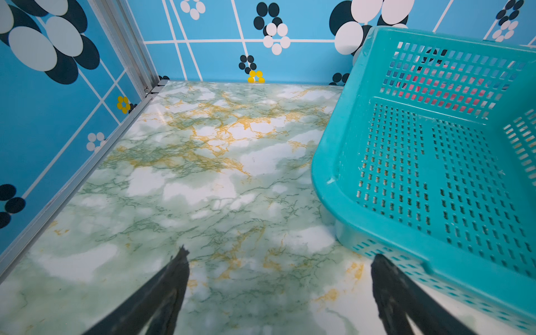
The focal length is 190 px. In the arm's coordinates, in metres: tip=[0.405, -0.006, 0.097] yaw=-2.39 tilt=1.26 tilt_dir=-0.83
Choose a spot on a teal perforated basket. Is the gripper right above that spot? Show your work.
Teal perforated basket: at (327, 186)
Where the gripper would land: (274, 301)
Error right in the picture ≈ 0.032 m
Error up in the picture ≈ 0.040 m
Picture right, in the arm's axes = (cos(yaw), sin(yaw)) = (cos(-2.39), sin(-2.39)) = (-0.731, -0.683)
Picture up, in the arm's axes = (-sin(yaw), cos(yaw)) = (0.683, -0.731)
Move = error right × picture right + error up × picture up = 0.032 × (-0.731, -0.683) + 0.040 × (0.683, -0.731) = (0.004, -0.051) m
Target = tip + move = (0.405, -0.006) + (0.004, -0.051) = (0.409, -0.057) m
Length of the move = √(0.004² + (-0.051)²) = 0.051 m
Lined up (within 0.02 m)? 0.051 ≥ 0.02, so no
